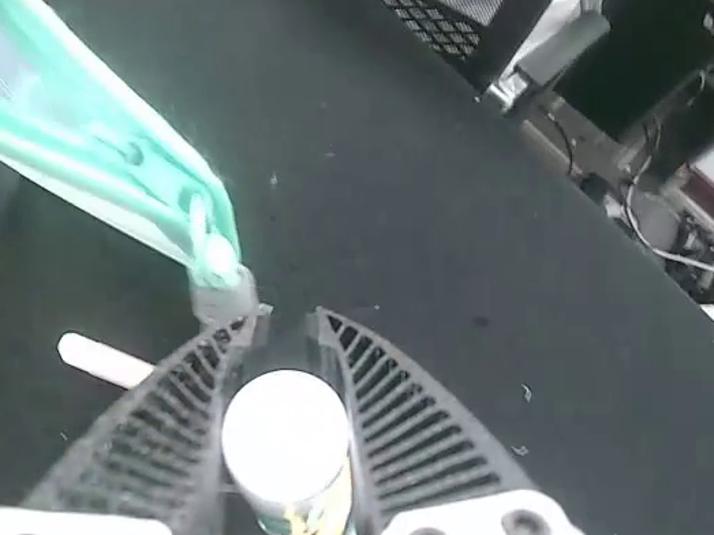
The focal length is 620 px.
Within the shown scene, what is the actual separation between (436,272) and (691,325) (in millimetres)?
188

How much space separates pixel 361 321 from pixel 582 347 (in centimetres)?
14.5

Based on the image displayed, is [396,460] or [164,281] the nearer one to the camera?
[396,460]

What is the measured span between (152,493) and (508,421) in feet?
0.974

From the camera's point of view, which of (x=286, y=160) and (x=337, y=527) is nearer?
(x=337, y=527)

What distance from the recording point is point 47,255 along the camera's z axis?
1.025ft

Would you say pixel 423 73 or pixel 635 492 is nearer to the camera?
pixel 635 492

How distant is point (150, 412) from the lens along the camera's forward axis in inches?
3.95

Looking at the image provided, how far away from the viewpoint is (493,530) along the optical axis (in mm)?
78

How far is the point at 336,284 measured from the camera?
35.9 centimetres

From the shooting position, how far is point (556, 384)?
14.79 inches

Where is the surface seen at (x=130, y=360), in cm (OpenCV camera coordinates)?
(-11.1, 4.6, 30.2)

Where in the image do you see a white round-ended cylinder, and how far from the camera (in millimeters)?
(286, 446), 102 millimeters

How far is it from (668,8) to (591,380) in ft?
3.777

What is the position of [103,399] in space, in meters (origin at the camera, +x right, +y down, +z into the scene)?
(-0.119, 0.062, 0.291)

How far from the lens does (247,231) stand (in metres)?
0.357

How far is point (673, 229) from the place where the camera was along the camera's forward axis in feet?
4.775

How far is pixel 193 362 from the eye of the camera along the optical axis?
0.114m
